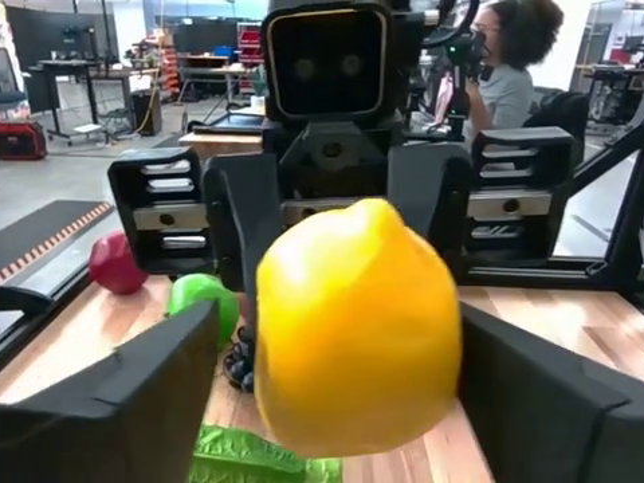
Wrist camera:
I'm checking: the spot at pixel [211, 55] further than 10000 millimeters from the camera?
no
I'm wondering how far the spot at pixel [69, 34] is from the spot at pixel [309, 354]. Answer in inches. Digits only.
235.8
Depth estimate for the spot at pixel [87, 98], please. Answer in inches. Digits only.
202.6
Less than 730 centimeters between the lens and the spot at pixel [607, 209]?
yes
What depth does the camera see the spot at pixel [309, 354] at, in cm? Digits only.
8.5
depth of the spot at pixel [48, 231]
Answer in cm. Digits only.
282.9
